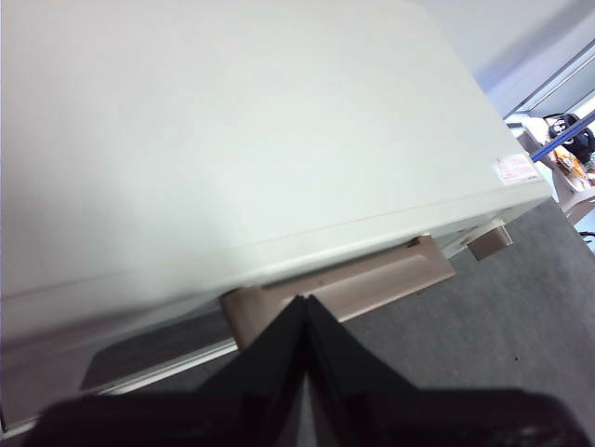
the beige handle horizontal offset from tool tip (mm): 22 to the right
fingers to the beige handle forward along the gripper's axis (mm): 73
